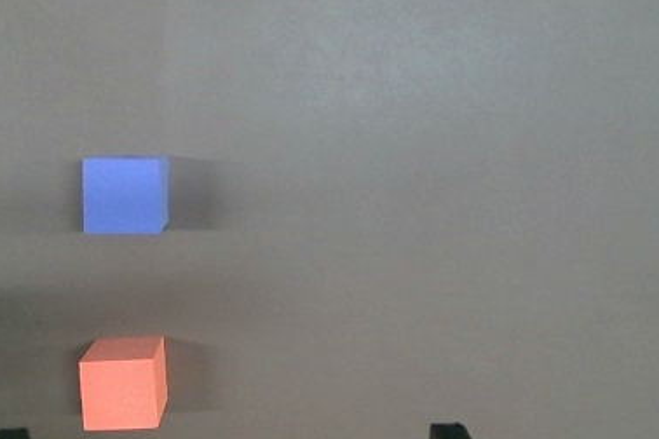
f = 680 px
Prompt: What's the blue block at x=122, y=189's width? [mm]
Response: 64 mm.

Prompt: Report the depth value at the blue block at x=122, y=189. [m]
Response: 0.528 m.

